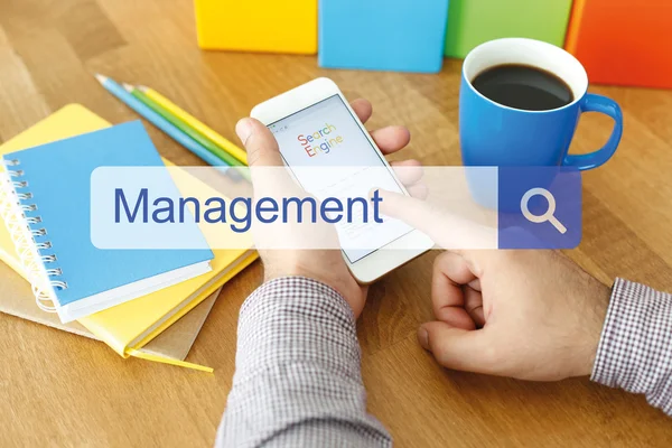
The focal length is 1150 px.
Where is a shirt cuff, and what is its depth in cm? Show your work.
Location: (297, 328)
Edge pixels: (239, 324), (356, 333)
Size in the image = √((356 − 239)² + (333 − 324)²) = 117 px
Real size ≈ 7.2 cm
Depth = focal length × real size / size in the image = 1150 × 7.2 / 117 = 70.8 cm
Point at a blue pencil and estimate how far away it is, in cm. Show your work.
Location: (160, 122)
Edge pixels: (95, 75), (225, 169)
Size in the image = √((225 − 95)² + (169 − 75)²) = 160 px
Real size ≈ 12.3 cm
Depth = focal length × real size / size in the image = 1150 × 12.3 / 160 = 88.4 cm
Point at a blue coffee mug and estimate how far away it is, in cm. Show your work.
Location: (529, 127)
Edge pixels: (459, 96), (622, 132)
Size in the image = √((622 − 459)² + (132 − 96)²) = 167 px
Real size ≈ 11.4 cm
Depth = focal length × real size / size in the image = 1150 × 11.4 / 167 = 78.5 cm
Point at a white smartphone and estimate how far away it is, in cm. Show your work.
Location: (341, 145)
Edge pixels: (291, 91), (401, 263)
Size in the image = √((401 − 291)² + (263 − 91)²) = 204 px
Real size ≈ 14.5 cm
Depth = focal length × real size / size in the image = 1150 × 14.5 / 204 = 81.7 cm
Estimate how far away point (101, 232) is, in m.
0.783
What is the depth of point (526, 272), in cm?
70.6
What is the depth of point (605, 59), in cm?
90.6
